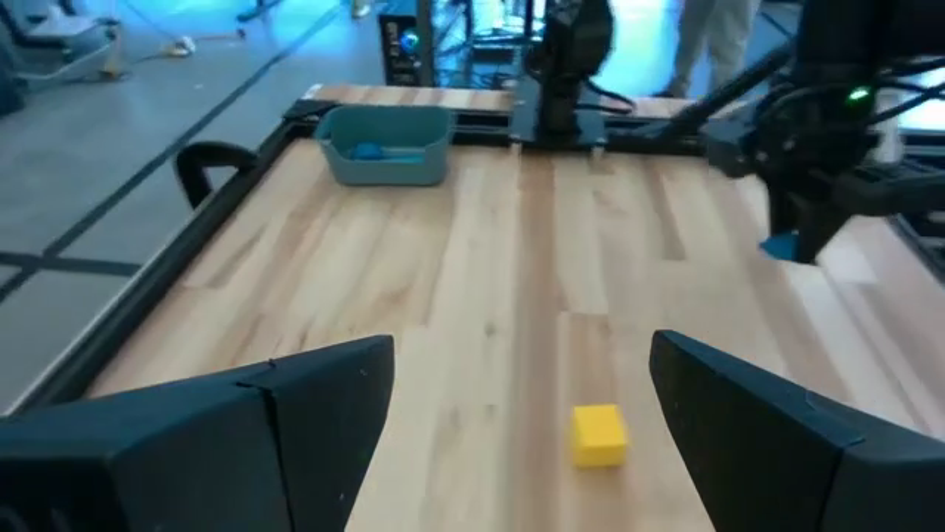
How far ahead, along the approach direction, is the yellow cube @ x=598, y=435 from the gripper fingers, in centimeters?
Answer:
15.6 cm.
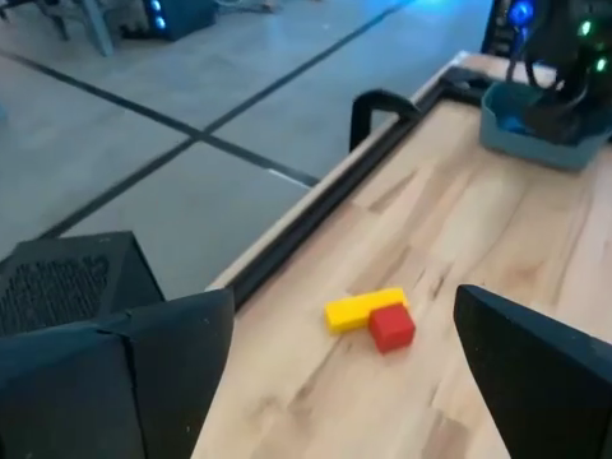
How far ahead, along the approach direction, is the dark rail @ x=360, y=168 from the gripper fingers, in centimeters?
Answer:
43.4 cm.
